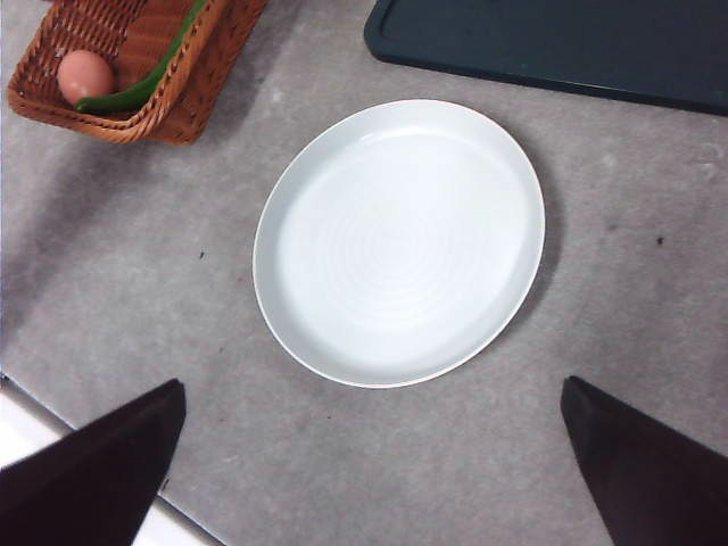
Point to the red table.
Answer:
red table not visible
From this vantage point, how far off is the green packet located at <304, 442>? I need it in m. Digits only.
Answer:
no green packet in this image
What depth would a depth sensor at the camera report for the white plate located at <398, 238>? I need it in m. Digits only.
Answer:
0.327
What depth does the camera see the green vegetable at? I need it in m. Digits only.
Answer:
0.406
